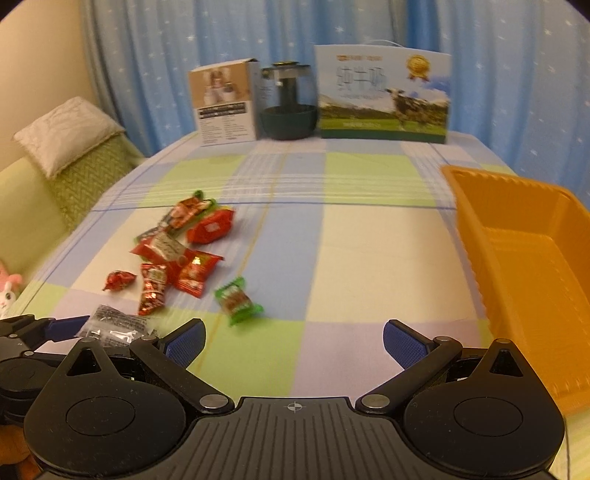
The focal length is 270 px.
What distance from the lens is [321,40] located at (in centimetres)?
64.8

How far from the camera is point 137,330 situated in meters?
0.19

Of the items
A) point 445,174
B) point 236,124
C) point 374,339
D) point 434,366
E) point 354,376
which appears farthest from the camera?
point 236,124

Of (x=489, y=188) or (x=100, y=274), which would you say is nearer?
(x=489, y=188)

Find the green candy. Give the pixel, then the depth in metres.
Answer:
(238, 301), 0.217 metres

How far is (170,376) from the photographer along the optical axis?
0.211 feet

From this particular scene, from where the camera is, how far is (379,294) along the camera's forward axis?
0.23 metres

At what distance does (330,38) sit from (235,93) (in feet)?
1.37

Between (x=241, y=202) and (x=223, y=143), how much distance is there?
29.3cm

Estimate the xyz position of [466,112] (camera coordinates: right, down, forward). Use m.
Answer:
(0.471, -0.392, 0.576)

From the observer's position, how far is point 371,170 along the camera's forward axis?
0.40 m

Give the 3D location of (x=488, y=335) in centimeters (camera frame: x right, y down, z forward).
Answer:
(15.7, 6.5, 17.8)

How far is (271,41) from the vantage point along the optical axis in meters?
0.67

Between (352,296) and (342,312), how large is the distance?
1.8cm

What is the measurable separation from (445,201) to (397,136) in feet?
0.82

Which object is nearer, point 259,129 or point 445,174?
point 445,174

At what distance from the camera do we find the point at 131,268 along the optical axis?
280 millimetres

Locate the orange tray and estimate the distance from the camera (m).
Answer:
[476,236], 0.176 m

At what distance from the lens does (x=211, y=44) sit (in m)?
0.75
